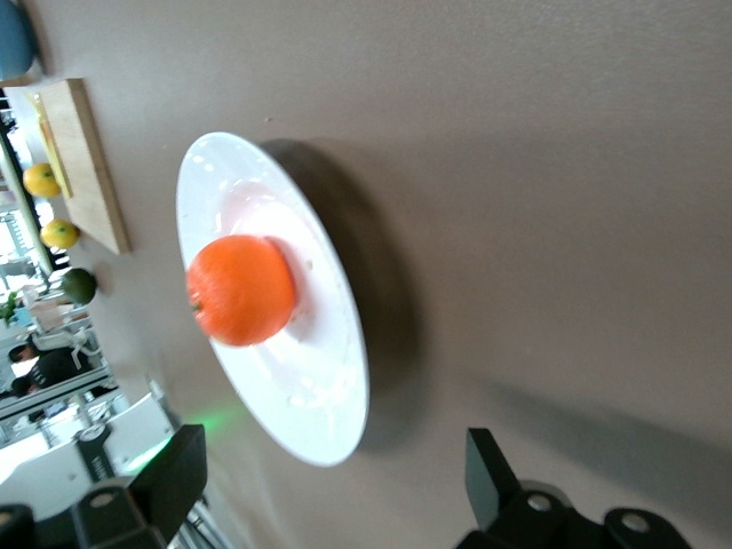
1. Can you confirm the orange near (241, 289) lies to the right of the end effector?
no
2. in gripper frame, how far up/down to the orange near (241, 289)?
Move the gripper 41 millimeters up.
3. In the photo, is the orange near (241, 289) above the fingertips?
Yes.
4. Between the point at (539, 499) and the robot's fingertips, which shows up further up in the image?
The robot's fingertips are further up in the image.
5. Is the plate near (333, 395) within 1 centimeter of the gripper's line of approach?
no
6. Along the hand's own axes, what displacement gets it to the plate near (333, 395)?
Shift 9 millimeters left, 22 millimeters down and 97 millimeters forward.
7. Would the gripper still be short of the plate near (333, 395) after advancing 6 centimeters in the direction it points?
yes
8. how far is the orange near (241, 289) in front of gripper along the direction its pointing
98 millimeters in the pointing direction.
